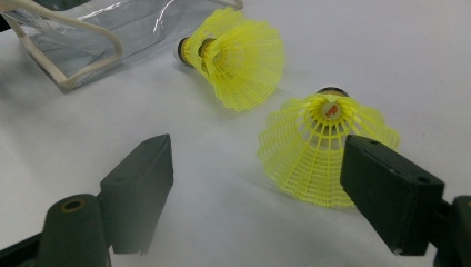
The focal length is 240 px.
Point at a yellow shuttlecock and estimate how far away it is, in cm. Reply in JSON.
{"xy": [311, 125], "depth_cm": 15.9}
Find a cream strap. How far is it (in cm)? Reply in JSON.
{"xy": [66, 81], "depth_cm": 23.6}
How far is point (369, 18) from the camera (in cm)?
26.8
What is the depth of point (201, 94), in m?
0.21
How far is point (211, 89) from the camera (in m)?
0.22
